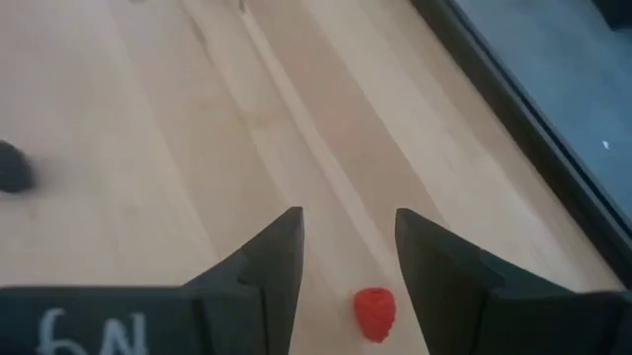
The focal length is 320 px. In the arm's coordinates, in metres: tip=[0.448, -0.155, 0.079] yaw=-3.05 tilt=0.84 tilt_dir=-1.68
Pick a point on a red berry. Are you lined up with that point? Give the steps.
Red berry: at (374, 315)
Where the gripper would land if lowered vertically: (306, 273)
Gap right in the picture ≈ 0.033 m
Gap up in the picture ≈ -0.022 m
Picture right, in the arm's axes = (cos(yaw), sin(yaw)) = (cos(-3.05), sin(-3.05)) = (-0.996, -0.091)
Picture up, in the arm's axes = (-sin(yaw), cos(yaw)) = (0.091, -0.996)
Move = gap right × picture right + gap up × picture up = 0.033 × (-0.996, -0.091) + (-0.022) × (0.091, -0.996) = (-0.035, 0.019) m
Target = tip + move = (0.448, -0.155) + (-0.035, 0.019) = (0.413, -0.136) m
Length of the move = √((-0.035)² + 0.019²) = 0.040 m
Lined up (within 0.02 m)? 0.040 ≥ 0.02, so no
